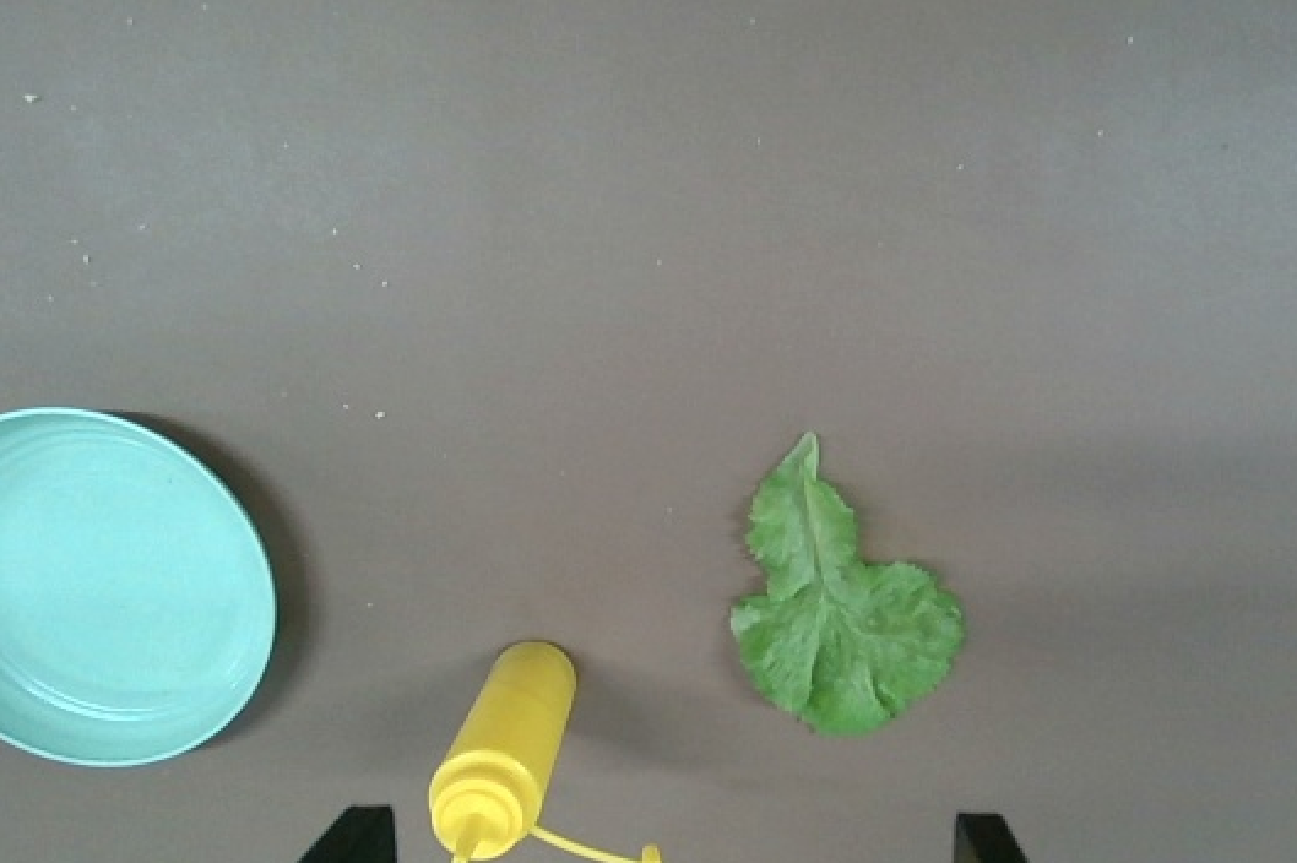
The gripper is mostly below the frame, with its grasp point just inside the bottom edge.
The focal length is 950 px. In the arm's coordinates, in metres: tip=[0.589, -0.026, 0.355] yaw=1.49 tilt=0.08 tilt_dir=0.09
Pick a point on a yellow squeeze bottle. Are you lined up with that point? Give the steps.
Yellow squeeze bottle: pixel (491, 778)
Going straight down, the gripper lands at: (710, 473)
Gap right in the picture: about -0.089 m
Gap up in the picture: about -0.096 m
Picture right, in the arm's axes = (cos(yaw), sin(yaw)) = (cos(1.49), sin(1.49)) = (0.081, 0.997)
Picture up, in the arm's axes = (-sin(yaw), cos(yaw)) = (-0.997, 0.081)
Move = gap right * picture right + gap up * picture up = -0.089 * (0.081, 0.997) + (-0.096) * (-0.997, 0.081) = (0.089, -0.097) m
New position = tip + move = (0.589, -0.026) + (0.089, -0.097) = (0.678, -0.123) m
Distance to move = sqrt(0.089^2 + (-0.097)^2) = 0.132 m
Lined up (within 0.02 m)? 0.132 >= 0.02, so no
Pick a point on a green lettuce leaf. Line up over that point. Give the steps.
Green lettuce leaf: pixel (847, 638)
Going straight down, the gripper lands at: (710, 473)
Gap right in the picture: about 0.074 m
Gap up in the picture: about -0.092 m
Picture right, in the arm's axes = (cos(yaw), sin(yaw)) = (cos(1.49), sin(1.49)) = (0.081, 0.997)
Picture up, in the arm's axes = (-sin(yaw), cos(yaw)) = (-0.997, 0.081)
Move = gap right * picture right + gap up * picture up = 0.074 * (0.081, 0.997) + (-0.092) * (-0.997, 0.081) = (0.098, 0.066) m
New position = tip + move = (0.589, -0.026) + (0.098, 0.066) = (0.687, 0.040) m
Distance to move = sqrt(0.098^2 + 0.066^2) = 0.118 m
Lined up already (within 0.02 m)? 0.118 >= 0.02, so no
